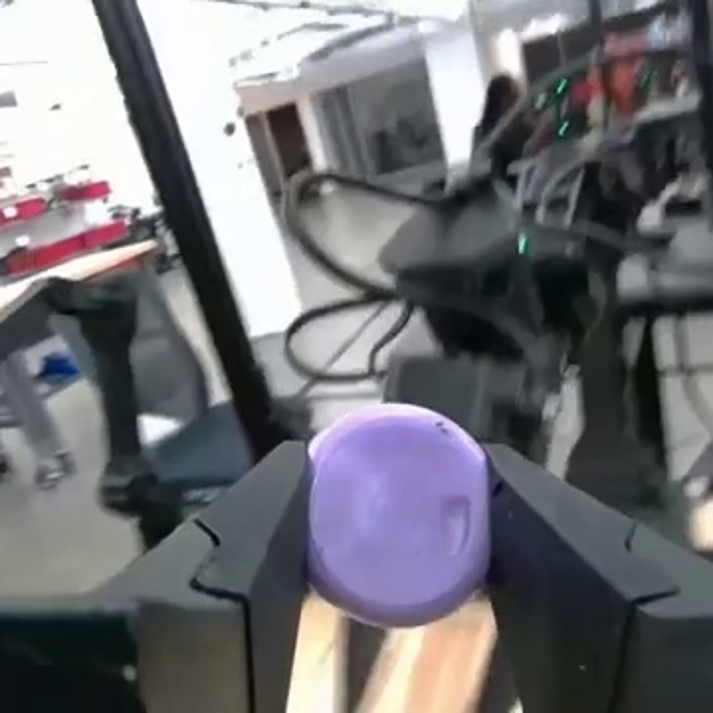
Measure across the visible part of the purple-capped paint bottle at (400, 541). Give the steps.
True size ≈ 3.1 cm
Edges: (400, 405), (400, 626)
Size in pixels = 626 - 405 = 221 px
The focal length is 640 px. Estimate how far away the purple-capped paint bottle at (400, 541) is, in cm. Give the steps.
Distance from the camera = focal length * true size / size in pixels = 640 * 3.1 / 221 = 9.0 cm
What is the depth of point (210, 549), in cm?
6.8
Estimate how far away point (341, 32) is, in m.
4.936
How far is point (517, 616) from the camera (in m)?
0.084
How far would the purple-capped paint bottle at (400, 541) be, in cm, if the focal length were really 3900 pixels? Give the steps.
Distance from the camera = focal length * true size / size in pixels = 3900 * 3.1 / 221 = 54.7 cm
